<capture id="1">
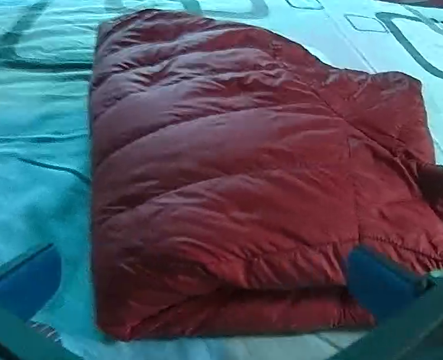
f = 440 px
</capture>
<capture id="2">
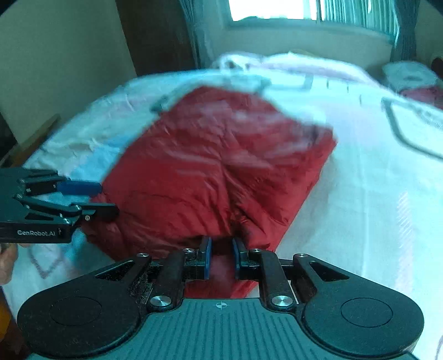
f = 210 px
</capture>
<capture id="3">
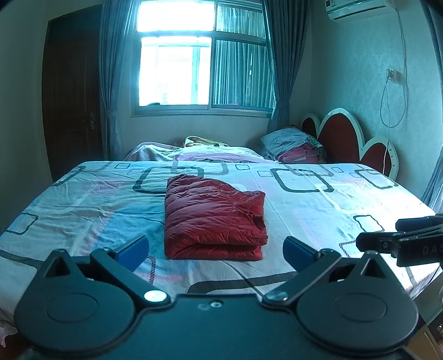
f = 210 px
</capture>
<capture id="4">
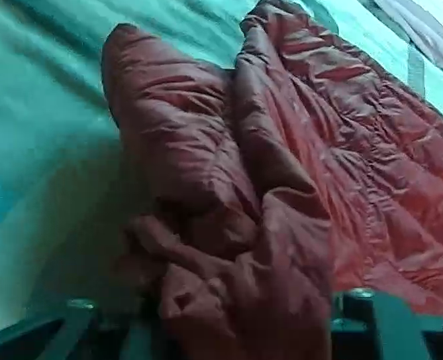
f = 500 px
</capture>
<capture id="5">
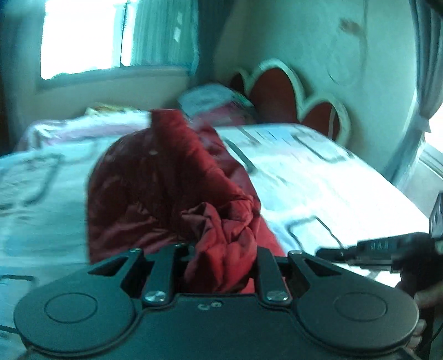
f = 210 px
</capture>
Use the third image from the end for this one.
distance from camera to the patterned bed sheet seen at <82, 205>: 31 centimeters.
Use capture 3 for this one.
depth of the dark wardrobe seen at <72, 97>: 173 centimeters.
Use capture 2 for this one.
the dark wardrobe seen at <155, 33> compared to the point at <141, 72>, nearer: The dark wardrobe seen at <155, 33>.
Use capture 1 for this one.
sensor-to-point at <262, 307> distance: 17 centimeters.
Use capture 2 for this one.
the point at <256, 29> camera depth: 137 centimeters.
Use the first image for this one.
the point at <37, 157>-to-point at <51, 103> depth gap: 5 centimeters.
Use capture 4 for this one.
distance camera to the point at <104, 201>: 21 centimeters.
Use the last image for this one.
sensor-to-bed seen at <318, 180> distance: 56 centimeters.
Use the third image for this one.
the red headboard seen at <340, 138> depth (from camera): 159 centimeters.
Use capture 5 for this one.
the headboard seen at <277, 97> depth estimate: 142 centimeters.
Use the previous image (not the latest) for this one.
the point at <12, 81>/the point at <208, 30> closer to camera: The point at <12, 81>.
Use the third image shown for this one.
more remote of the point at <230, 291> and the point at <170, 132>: The point at <170, 132>.
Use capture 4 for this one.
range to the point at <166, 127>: 14 centimeters.
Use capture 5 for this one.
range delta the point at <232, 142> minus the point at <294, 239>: 34 centimeters.
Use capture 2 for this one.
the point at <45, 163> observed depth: 39 centimeters.
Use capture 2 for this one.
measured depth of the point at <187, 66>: 179 centimeters.
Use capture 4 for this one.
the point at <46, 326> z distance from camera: 9 centimeters.
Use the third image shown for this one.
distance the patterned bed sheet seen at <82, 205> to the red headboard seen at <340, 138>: 192 centimeters.
